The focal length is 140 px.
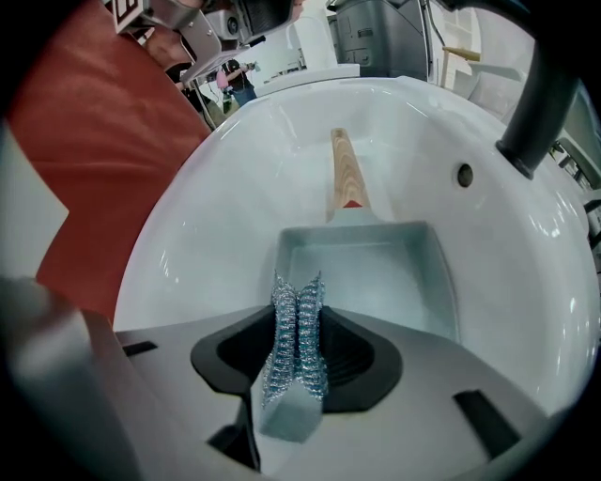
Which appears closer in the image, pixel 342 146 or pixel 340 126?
pixel 342 146

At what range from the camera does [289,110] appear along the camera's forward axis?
0.211 meters

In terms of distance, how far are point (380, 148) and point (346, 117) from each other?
87 millimetres

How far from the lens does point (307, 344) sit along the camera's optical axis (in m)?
0.071

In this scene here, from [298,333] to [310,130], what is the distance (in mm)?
307

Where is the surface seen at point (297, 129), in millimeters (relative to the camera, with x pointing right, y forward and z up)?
(-8, 231, 210)

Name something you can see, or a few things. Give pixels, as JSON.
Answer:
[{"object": "pan", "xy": [376, 272]}, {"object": "steel-mesh scrubber", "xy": [297, 343]}, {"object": "sink", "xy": [216, 188]}]

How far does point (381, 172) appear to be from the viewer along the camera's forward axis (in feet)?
0.642

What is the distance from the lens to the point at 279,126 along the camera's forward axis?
22.1cm

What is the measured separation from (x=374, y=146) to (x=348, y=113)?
0.255ft

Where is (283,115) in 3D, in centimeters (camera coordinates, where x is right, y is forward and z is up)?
(-3.4, 21.5, 23.3)

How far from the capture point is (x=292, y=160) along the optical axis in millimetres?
242

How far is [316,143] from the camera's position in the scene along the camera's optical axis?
243mm

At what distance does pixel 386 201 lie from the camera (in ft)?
0.577

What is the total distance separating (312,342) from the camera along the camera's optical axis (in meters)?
0.071

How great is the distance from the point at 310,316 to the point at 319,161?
0.788 ft
